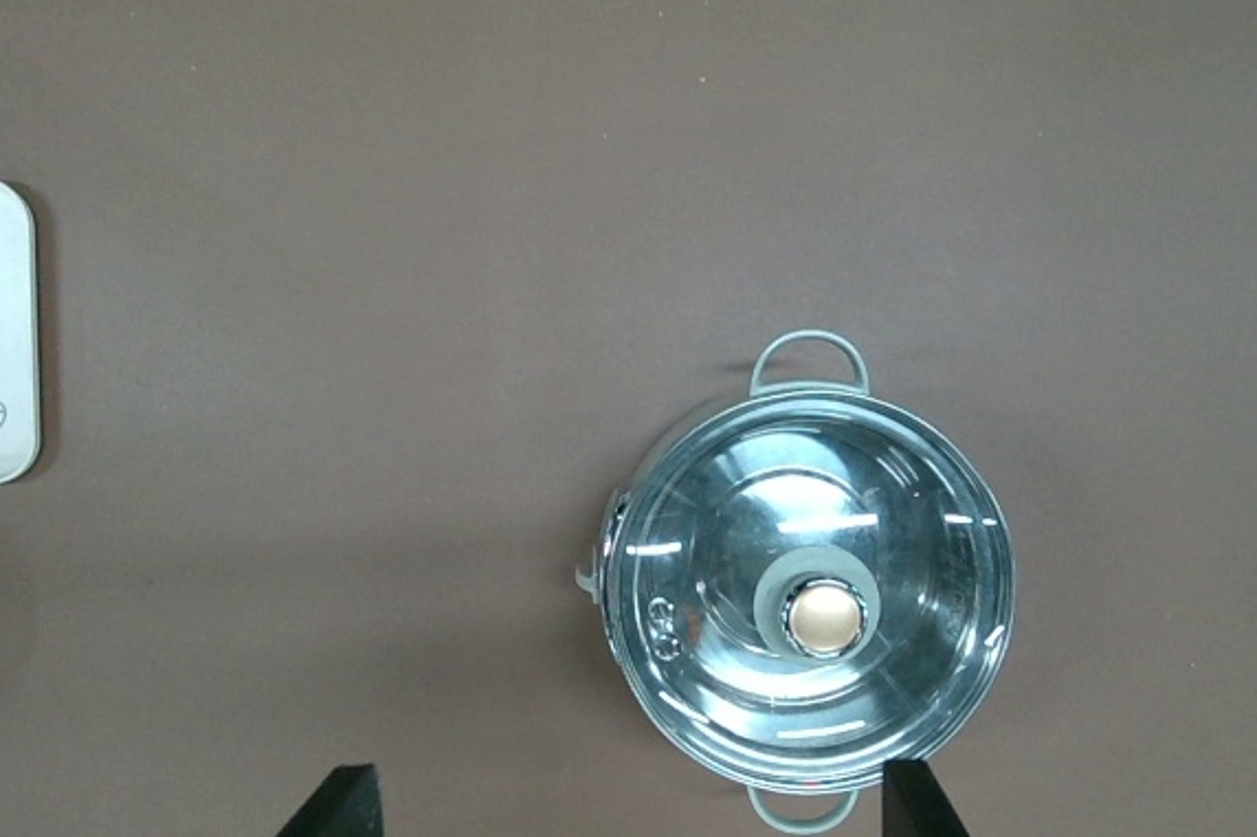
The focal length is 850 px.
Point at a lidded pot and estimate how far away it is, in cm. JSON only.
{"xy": [805, 587], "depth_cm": 45.4}
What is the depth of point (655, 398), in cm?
62.6
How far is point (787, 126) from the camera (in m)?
0.614
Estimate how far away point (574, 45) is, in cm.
61.0
